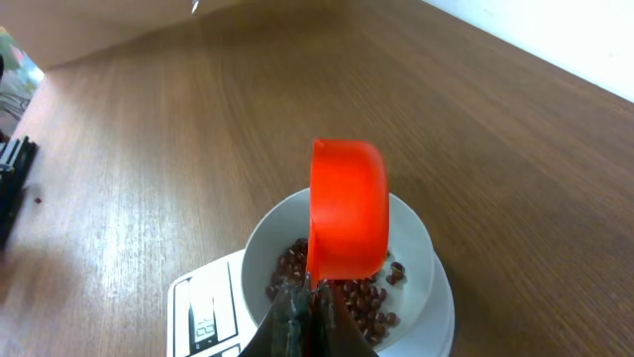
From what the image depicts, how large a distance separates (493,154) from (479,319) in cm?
18.1

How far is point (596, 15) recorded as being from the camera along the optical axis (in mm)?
354

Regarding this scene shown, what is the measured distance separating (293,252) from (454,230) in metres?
0.151

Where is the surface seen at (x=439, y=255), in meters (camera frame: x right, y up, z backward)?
(0.109, -0.067, -0.279)

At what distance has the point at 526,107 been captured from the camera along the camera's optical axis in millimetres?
380

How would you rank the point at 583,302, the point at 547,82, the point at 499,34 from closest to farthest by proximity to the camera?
1. the point at 583,302
2. the point at 547,82
3. the point at 499,34

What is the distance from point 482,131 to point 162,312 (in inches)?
15.13

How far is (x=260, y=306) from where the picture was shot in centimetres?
19.9

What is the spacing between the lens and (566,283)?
0.805 feet

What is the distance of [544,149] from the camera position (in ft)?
1.100

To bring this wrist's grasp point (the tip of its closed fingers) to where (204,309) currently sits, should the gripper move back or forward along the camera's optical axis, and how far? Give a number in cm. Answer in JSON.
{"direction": "forward", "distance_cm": 17.1}

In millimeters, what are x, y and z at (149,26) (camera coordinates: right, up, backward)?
(-417, 383, -805)

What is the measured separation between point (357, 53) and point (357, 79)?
3.24 inches

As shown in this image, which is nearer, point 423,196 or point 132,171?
point 423,196

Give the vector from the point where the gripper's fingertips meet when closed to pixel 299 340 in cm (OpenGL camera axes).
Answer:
(-0.3, 0.2, 3.0)

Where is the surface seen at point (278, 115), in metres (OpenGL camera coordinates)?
(-0.051, 0.090, -0.465)

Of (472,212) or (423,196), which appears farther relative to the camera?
(423,196)

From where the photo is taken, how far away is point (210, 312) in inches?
10.36

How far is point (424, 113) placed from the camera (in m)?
0.409

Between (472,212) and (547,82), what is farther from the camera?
(547,82)

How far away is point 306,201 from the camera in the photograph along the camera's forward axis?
0.801 feet

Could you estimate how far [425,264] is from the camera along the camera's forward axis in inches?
7.73

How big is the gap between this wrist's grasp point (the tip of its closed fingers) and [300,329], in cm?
2.8

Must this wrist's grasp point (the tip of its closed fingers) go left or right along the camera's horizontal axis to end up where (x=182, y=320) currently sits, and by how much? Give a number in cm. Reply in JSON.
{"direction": "left", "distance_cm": 10.9}

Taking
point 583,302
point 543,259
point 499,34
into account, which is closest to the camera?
point 583,302

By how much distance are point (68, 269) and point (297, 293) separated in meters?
0.383

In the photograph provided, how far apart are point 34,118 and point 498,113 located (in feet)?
2.625
